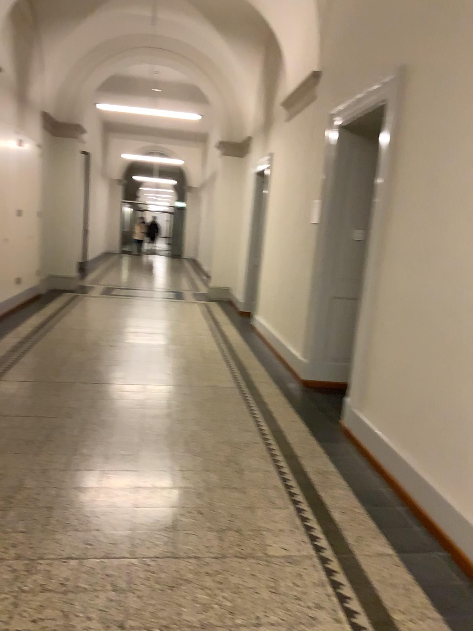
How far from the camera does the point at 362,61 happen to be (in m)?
4.34

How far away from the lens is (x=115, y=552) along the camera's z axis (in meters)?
2.23

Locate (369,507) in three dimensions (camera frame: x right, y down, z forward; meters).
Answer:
(0.71, 1.05, 2.76)

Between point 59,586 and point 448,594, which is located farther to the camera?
point 448,594

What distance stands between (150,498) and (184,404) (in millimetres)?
1432

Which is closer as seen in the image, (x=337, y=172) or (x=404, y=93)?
(x=404, y=93)

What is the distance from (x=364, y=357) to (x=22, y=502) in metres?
2.42

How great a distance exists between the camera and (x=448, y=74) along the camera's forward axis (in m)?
2.91

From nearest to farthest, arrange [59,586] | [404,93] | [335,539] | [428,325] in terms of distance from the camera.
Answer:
[59,586] → [335,539] → [428,325] → [404,93]

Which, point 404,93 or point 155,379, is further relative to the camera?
point 155,379

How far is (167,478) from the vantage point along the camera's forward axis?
2.91 m

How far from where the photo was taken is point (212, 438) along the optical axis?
3.49 metres

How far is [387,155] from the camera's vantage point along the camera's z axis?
3.74m

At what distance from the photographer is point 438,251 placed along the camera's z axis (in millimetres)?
2883

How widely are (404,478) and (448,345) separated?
32.3 inches

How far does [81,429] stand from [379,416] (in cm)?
199

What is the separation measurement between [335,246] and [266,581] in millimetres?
3178

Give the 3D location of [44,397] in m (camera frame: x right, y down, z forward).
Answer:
(-1.48, 0.68, 4.03)

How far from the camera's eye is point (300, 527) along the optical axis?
254 centimetres

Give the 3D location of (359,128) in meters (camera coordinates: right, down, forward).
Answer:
(1.07, -1.55, 4.49)

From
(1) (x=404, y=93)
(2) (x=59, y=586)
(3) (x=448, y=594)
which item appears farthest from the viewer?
(1) (x=404, y=93)

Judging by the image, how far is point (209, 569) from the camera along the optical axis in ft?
7.13

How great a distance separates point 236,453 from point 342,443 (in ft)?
2.56
